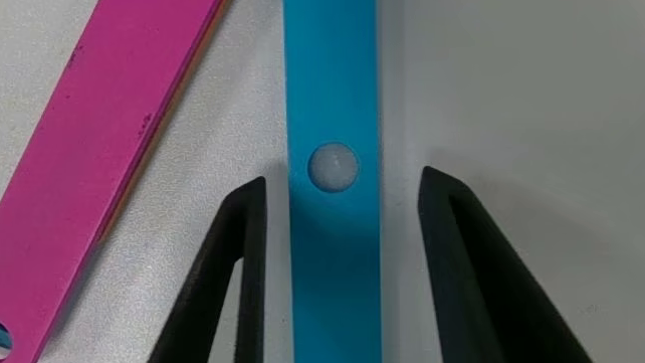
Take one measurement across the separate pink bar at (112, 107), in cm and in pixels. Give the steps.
Physical size: about 2.0 cm
Edges: (58, 80), (156, 130)
Apparent size = sqrt((156 - 58)^2 + (130 - 80)^2) = 110 px
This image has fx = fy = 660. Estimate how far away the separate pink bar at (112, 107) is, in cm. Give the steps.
Depth = focal length * physical size / apparent size = 660 * 2.0 / 110 = 12.0 cm
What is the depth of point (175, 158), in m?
0.136
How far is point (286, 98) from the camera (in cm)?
12.7
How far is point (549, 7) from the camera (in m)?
0.135
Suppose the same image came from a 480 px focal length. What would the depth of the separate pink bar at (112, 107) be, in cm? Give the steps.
Depth = focal length * physical size / apparent size = 480 * 2.0 / 110 = 8.7 cm
